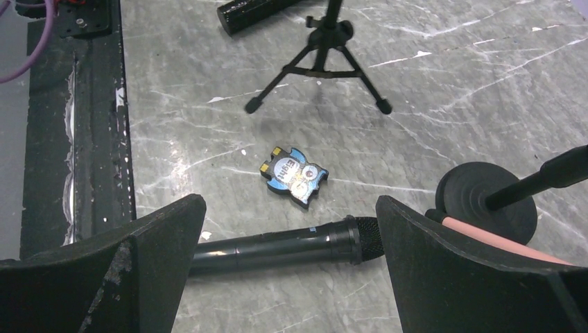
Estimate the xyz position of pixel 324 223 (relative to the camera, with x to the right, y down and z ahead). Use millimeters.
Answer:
(26, 61, 312)

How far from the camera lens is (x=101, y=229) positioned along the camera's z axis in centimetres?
33.0

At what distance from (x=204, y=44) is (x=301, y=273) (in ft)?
1.130

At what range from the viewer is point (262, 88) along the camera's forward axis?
0.409 meters

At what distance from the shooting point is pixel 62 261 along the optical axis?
0.067 metres

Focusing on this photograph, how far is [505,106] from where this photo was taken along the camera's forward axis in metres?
0.406

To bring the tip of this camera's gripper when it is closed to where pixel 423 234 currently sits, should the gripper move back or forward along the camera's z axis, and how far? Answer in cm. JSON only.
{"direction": "back", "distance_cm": 5.6}

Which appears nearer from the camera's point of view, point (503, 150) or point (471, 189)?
point (471, 189)

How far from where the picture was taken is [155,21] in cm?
45.4

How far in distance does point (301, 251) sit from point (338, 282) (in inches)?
2.39

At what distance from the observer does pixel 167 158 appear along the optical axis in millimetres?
367

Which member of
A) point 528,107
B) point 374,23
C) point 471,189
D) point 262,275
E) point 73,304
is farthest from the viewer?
point 374,23

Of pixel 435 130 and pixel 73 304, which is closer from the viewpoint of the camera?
pixel 73 304

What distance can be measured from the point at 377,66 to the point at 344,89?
0.212ft

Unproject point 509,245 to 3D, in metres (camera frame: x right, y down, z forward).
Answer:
(0.176, 0.067, 0.249)

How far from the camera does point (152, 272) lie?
101 mm

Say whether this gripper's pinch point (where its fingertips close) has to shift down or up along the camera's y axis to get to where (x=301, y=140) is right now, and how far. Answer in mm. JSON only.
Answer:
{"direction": "up", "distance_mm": 50}

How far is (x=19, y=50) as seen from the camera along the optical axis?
422mm

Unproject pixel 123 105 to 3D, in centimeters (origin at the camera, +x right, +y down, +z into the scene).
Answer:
(-23.2, -7.9, 39.4)

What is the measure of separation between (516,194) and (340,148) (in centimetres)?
18.8

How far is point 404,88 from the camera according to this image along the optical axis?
41.5cm

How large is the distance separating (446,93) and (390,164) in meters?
0.141

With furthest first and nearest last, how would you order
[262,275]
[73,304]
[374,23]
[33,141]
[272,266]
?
[374,23] → [33,141] → [262,275] → [272,266] → [73,304]

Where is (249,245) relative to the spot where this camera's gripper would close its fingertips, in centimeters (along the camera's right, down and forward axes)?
(-4.3, 6.1, 14.9)

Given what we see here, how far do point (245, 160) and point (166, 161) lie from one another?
0.315 ft

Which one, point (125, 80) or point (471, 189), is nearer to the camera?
point (471, 189)

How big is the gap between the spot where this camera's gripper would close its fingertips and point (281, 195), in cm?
20.3
